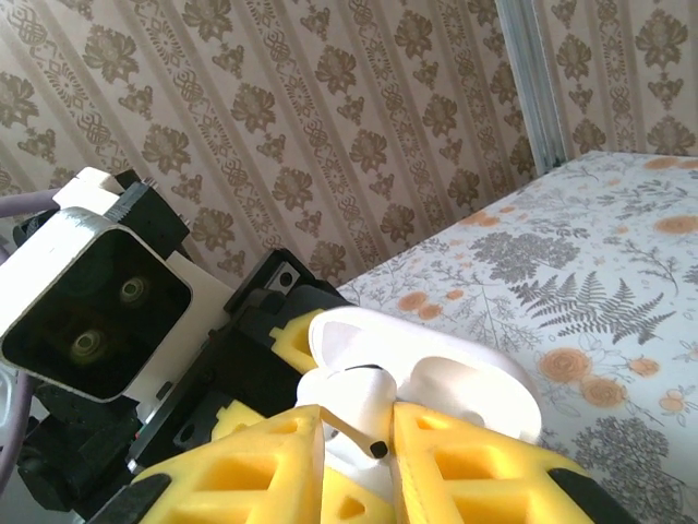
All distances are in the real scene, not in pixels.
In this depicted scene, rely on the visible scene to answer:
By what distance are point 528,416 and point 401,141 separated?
0.68 meters

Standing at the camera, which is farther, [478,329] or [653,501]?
[478,329]

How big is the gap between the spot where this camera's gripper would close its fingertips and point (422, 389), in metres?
0.02

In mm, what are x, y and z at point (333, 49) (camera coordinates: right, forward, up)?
(-29, 649, 325)

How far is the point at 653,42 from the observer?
0.55 meters

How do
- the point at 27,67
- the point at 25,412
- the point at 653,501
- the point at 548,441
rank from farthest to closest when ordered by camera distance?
1. the point at 27,67
2. the point at 548,441
3. the point at 653,501
4. the point at 25,412

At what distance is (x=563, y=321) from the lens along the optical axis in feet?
1.33

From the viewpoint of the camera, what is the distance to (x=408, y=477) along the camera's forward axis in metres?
0.06

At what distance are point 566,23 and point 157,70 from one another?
617 mm

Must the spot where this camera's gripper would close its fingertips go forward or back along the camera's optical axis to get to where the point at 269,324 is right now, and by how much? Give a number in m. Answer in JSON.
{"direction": "forward", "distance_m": 0.050}

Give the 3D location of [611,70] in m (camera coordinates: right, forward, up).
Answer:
(0.385, 0.625, 0.284)

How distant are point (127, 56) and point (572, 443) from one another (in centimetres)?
67.3

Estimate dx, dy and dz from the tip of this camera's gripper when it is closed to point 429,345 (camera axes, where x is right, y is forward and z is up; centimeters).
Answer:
(1.6, 0.2, 1.7)

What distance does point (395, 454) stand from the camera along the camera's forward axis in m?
0.08

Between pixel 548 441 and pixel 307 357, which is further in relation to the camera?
pixel 548 441

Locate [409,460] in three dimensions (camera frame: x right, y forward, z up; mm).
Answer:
(9, 67, -31)

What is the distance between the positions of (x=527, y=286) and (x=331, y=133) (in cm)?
38.8

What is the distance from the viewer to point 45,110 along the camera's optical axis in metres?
0.56

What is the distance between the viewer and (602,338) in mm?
368

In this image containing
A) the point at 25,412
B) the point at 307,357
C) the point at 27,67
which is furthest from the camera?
the point at 27,67

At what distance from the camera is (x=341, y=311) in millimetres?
109

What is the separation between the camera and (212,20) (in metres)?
0.59

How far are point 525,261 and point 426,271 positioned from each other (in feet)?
0.44

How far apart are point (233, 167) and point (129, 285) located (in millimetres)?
569

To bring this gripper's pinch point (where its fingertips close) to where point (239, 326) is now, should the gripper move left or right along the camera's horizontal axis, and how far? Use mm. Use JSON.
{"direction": "left", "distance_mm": 41}

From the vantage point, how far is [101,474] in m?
0.35
